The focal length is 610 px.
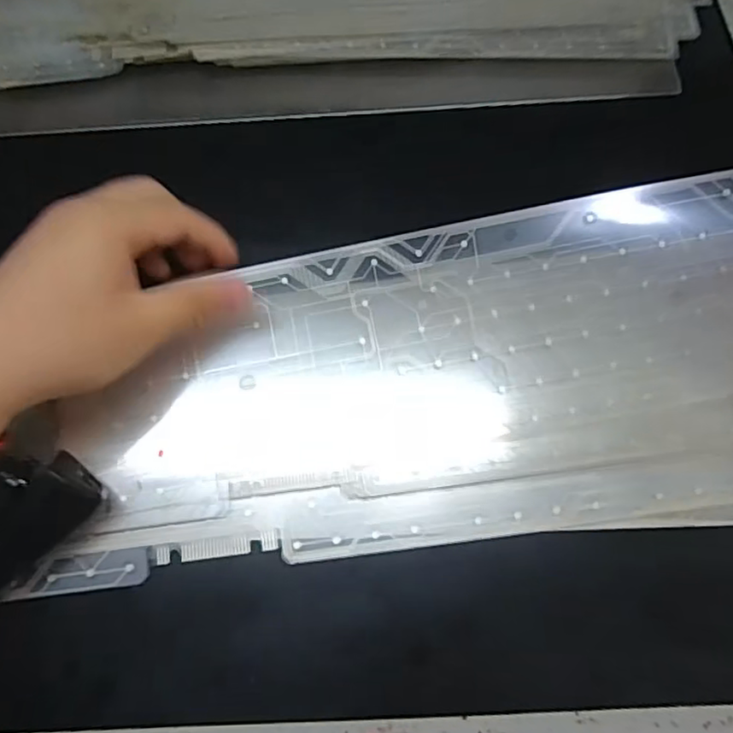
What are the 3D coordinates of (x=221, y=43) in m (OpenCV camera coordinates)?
(-0.087, -0.192, 0.354)

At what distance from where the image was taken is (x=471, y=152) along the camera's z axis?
633 mm

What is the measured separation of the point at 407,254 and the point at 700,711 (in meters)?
0.24

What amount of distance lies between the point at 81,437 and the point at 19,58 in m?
0.23

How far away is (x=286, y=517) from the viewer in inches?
11.33

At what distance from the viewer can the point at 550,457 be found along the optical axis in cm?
30.1

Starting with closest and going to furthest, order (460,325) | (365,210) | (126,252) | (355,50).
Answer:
(126,252)
(460,325)
(355,50)
(365,210)

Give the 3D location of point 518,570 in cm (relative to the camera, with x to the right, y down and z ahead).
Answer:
(7.0, 9.4, 28.7)

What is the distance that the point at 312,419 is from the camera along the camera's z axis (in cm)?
30.0

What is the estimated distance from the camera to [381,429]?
0.30 m

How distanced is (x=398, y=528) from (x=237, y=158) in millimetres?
459

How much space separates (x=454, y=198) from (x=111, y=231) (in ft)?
1.54

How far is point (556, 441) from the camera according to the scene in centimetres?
30.3

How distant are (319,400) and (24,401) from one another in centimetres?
13.3

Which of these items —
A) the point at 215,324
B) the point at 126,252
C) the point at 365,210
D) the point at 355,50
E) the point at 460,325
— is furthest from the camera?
the point at 365,210

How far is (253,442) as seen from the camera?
0.30m

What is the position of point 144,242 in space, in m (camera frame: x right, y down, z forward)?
(-0.101, -0.056, 0.267)

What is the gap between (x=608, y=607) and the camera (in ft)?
0.94

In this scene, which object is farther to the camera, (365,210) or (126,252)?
(365,210)

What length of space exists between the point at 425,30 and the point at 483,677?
0.34 m

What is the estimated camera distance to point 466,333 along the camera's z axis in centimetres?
31.2

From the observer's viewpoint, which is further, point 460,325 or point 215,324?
point 460,325

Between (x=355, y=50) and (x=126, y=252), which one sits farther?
(x=355, y=50)
